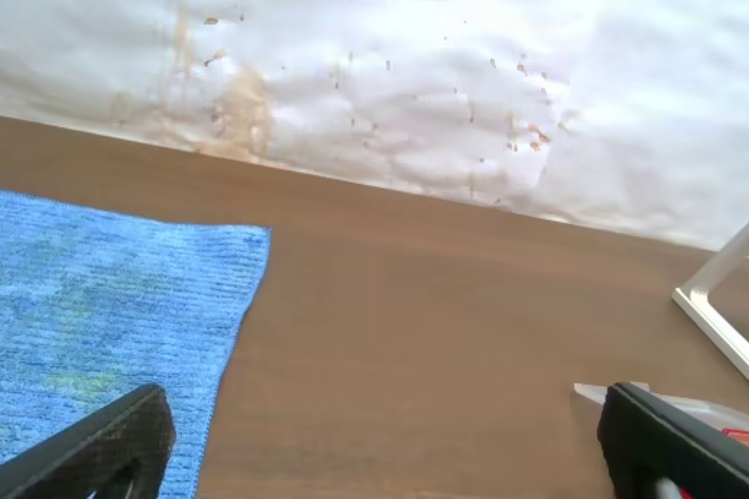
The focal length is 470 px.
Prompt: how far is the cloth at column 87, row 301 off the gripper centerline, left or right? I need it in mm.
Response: 218 left

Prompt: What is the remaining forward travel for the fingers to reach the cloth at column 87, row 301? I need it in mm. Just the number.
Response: 194

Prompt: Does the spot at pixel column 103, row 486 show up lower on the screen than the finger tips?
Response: yes

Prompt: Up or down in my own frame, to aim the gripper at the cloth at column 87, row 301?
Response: down

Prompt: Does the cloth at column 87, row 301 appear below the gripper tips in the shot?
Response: no

